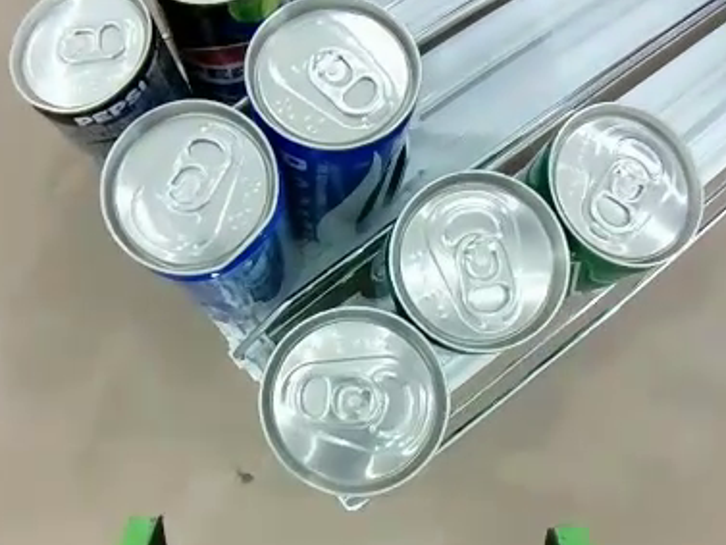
What's the camera depth reading for the surface at (35, 66)? Answer: 8.5 inches
What's the camera depth reading for the surface at (228, 326)? Answer: 12.7 inches
What's the camera depth reading for the surface at (260, 538)? Answer: 12.3 inches
What's the camera depth reading for the surface at (428, 320)? Answer: 7.5 inches
What's the camera depth reading for the surface at (197, 195)? Answer: 7.5 inches
What's the camera depth reading for the surface at (363, 133)? Answer: 7.7 inches
Range to the surface at (149, 35)? Answer: 8.4 inches
Kindly provide the distance between the surface at (35, 66) and the surface at (197, 195). Answer: 3.4 inches
